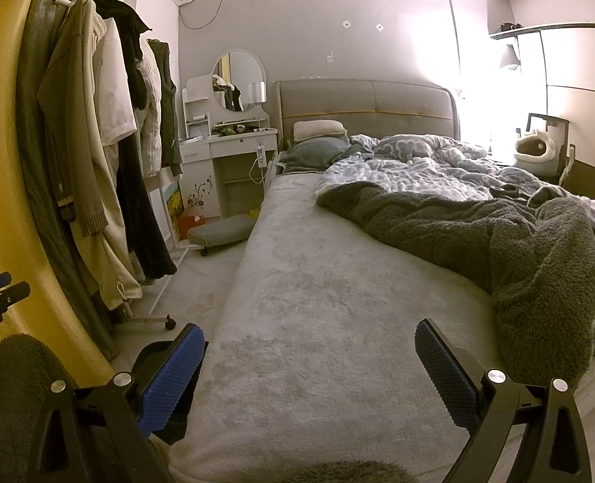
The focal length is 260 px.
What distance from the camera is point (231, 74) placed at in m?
1.735

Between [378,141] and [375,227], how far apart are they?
1328 mm

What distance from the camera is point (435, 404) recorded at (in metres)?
0.211

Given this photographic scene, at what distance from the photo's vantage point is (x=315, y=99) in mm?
1734

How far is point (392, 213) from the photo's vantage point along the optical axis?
1.845 ft

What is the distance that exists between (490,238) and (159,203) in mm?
1636

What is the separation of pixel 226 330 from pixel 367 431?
0.812 ft

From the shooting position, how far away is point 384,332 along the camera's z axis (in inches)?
12.75

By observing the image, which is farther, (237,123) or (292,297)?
(237,123)

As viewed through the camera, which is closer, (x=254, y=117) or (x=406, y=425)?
(x=406, y=425)

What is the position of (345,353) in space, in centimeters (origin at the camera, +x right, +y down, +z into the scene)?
(5.8, 13.8, 30.1)

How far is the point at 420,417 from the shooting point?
20.2 cm

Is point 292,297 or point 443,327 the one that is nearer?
point 443,327

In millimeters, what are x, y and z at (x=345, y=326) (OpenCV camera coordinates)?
(65, 117, 345)

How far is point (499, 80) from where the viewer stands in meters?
1.523

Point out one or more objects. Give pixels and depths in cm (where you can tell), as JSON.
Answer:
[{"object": "grey bed sheet", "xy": [309, 301], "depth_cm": 40.4}, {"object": "wheeled stool", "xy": [219, 232], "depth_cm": 156.8}, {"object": "clothes rack", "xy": [108, 164]}, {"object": "grey blanket", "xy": [524, 245], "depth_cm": 26.6}]

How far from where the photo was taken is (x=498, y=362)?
0.231m

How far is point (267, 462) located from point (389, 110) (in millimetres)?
2108
